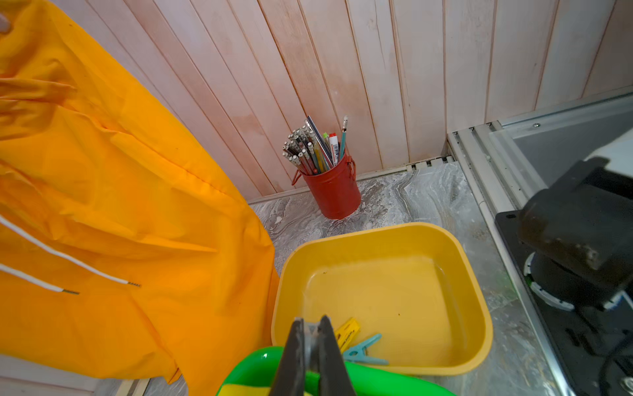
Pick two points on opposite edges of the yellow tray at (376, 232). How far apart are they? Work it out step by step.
Real size: about 24.4 cm
Edges: (277, 299), (484, 299)
Size in pixels = 484 - 277 = 207 px
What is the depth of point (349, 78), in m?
0.44
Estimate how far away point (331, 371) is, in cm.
6.5
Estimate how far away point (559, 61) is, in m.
0.37
